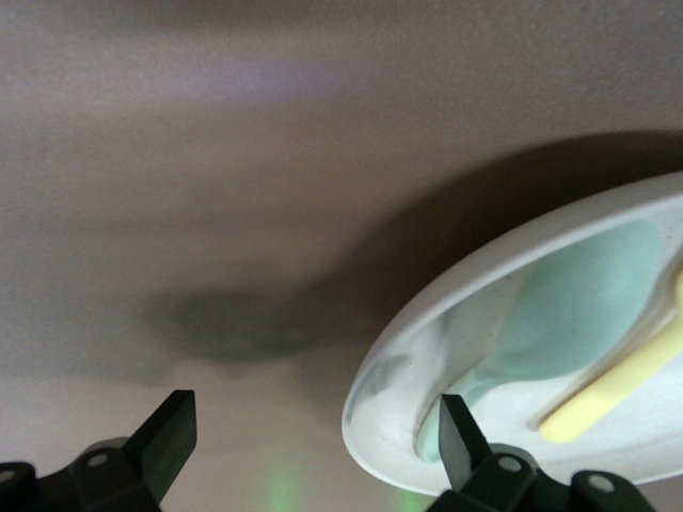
(1) The point at (x=234, y=492) closer than 30 centimetres to the lens? Return a boolean.
Solution: true
(2) Need to know if the point at (x=82, y=405) is further from the camera than the point at (x=69, y=229). Return a boolean.
Solution: true
(3) Seen from the camera, which is farther off, the point at (x=633, y=403) or the point at (x=451, y=150)?
Solution: the point at (x=633, y=403)
